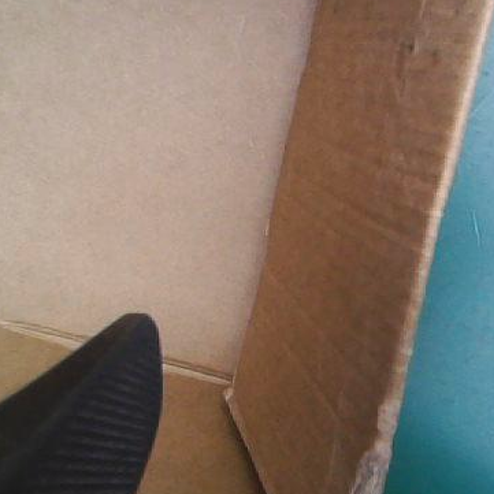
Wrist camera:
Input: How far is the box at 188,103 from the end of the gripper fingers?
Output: 0.151 m
